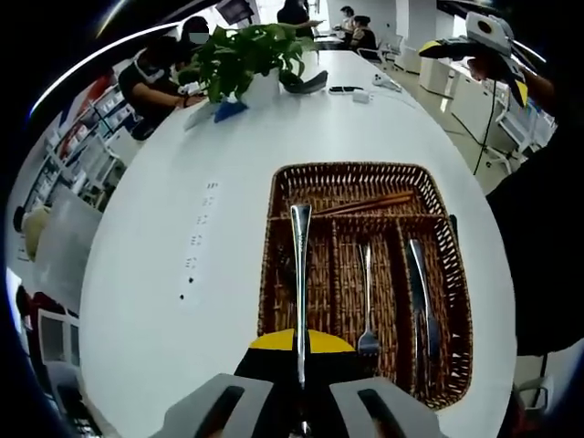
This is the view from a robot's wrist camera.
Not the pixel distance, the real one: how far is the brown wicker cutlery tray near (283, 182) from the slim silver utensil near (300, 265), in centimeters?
Around 21.2cm.
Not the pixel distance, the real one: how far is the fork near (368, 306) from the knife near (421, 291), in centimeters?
Around 8.0cm.
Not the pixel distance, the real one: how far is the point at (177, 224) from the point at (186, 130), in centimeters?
Around 44.9cm.
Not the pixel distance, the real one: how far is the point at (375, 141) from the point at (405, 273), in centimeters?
Around 30.6cm.
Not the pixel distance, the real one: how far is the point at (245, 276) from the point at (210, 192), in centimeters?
Around 20.0cm.
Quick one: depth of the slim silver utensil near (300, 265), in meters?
Around 0.118m.
